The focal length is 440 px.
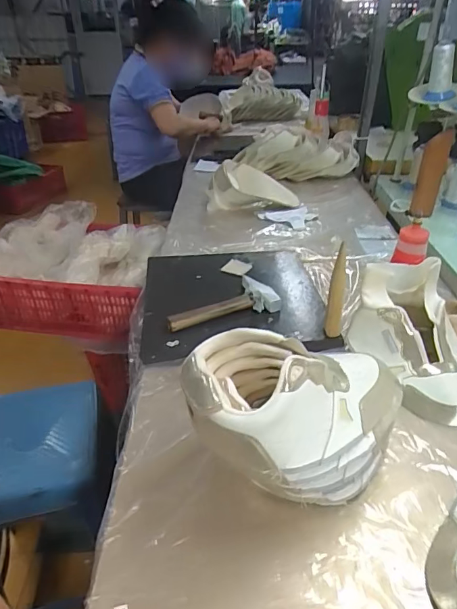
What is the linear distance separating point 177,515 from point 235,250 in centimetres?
56.2

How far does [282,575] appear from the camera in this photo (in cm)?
39.8

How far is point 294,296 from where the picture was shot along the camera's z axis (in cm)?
75.0

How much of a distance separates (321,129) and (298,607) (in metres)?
1.398

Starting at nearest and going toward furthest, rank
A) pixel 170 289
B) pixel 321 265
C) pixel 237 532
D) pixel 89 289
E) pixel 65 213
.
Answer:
pixel 237 532
pixel 170 289
pixel 321 265
pixel 89 289
pixel 65 213

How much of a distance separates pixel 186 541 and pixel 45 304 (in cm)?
97.0

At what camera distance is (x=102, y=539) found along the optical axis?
429mm

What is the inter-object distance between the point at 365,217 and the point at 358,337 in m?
0.507

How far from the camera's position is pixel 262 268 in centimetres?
82.4

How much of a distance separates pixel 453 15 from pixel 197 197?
725 millimetres

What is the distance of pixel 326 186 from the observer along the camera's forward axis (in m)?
1.279

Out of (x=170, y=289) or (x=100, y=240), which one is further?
(x=100, y=240)

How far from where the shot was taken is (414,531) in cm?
43.0

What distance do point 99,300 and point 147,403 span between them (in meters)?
0.671

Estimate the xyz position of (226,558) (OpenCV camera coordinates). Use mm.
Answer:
(-2, 237, 410)

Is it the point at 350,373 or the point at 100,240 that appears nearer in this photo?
the point at 350,373

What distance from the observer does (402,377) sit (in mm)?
585

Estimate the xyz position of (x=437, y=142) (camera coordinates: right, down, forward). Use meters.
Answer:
(0.439, -0.341, 0.926)

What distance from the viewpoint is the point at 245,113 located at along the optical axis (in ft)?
6.504

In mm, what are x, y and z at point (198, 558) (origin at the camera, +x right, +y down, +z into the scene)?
(-28, 237, 411)

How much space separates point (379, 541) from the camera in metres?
0.421

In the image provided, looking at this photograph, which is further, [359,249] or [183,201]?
[183,201]

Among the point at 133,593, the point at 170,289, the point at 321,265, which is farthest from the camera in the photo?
the point at 321,265
